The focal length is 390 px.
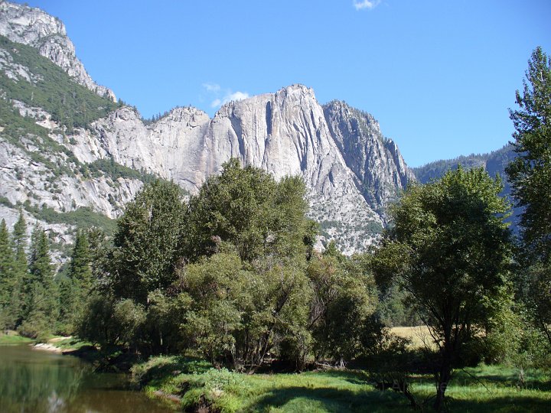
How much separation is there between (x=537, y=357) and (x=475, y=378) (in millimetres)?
4755

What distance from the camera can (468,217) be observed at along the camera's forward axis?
57.0ft

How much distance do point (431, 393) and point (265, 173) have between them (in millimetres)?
34068

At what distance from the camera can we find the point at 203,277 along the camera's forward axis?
2803 cm

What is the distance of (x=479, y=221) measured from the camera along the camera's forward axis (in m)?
17.2

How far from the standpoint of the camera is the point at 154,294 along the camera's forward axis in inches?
1438

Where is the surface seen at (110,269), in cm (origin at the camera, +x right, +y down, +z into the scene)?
(-1963, 751, 4697)

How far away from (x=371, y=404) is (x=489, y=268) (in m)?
8.08

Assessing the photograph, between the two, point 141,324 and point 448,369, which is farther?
point 141,324

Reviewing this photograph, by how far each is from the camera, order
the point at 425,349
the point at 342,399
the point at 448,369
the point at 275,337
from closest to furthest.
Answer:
the point at 448,369
the point at 342,399
the point at 425,349
the point at 275,337

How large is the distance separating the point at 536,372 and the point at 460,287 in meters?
13.7

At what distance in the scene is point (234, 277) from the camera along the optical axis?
28.9 m

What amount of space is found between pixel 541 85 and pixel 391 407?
15445mm

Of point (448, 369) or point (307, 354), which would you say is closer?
point (448, 369)

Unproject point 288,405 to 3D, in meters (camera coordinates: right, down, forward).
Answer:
(0.61, 9.63, 19.06)

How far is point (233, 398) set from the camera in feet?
72.4

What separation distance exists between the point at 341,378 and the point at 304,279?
23.3 feet

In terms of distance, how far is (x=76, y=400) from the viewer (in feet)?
87.9

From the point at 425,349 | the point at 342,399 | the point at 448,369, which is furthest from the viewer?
the point at 425,349

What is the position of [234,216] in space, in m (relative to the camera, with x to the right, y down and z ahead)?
(-4.19, 0.98, 40.38)

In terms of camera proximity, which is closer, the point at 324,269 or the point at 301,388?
the point at 301,388

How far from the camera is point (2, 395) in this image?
2756 centimetres

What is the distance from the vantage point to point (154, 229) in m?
44.2
